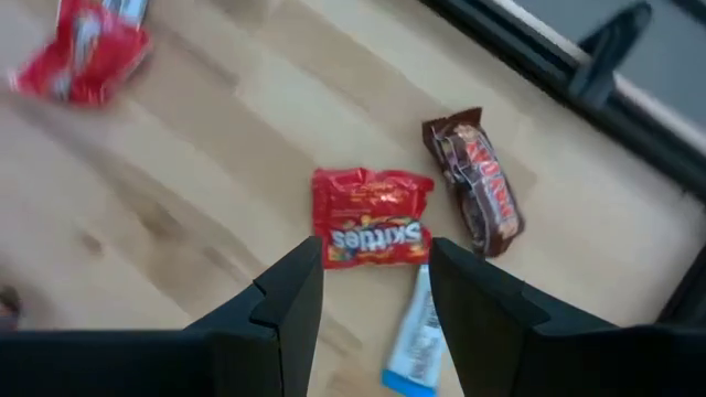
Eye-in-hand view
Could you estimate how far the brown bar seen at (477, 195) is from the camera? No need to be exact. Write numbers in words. nine inches
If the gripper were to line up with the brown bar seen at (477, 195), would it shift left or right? right
